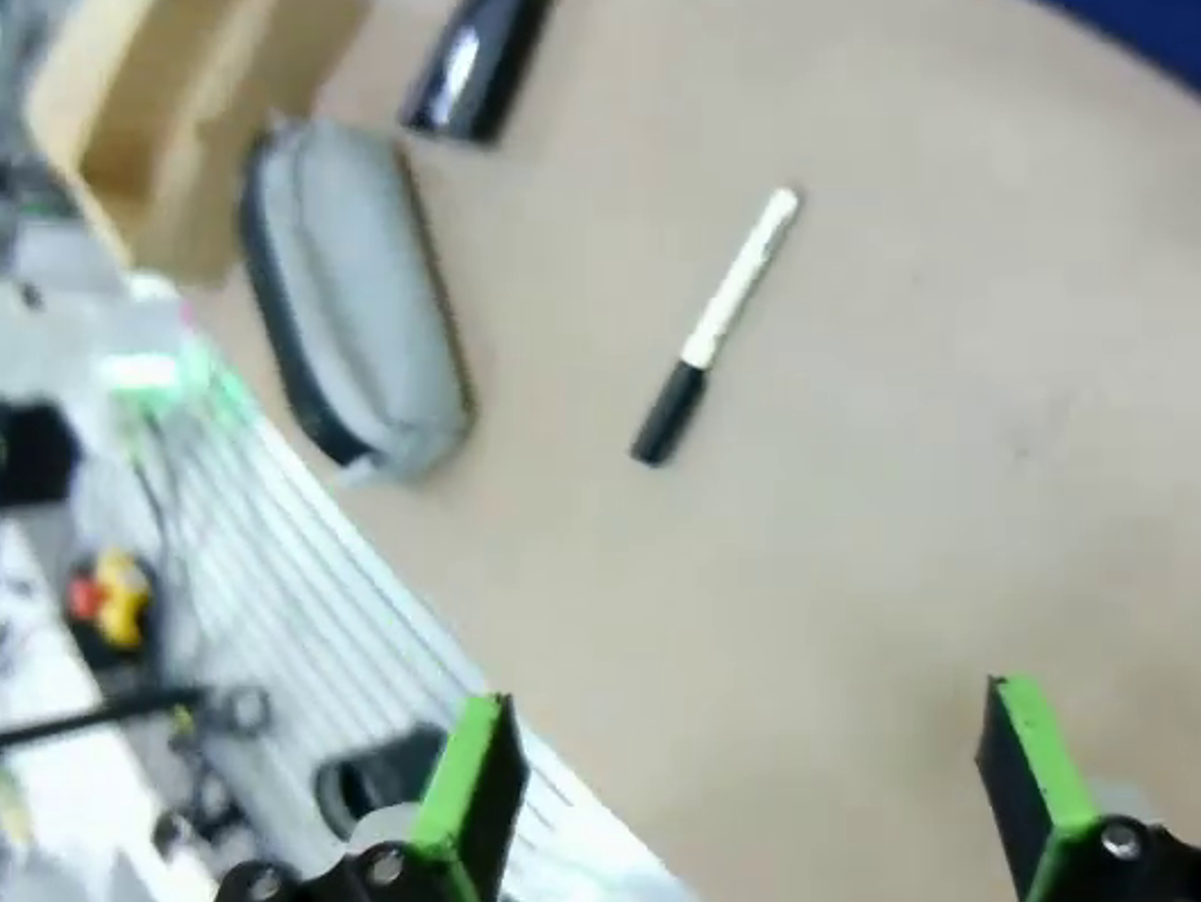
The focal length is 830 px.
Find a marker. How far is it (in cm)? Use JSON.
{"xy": [720, 328], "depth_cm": 35.6}
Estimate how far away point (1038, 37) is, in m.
0.298
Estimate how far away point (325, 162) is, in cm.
38.8
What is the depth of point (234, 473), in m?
0.733
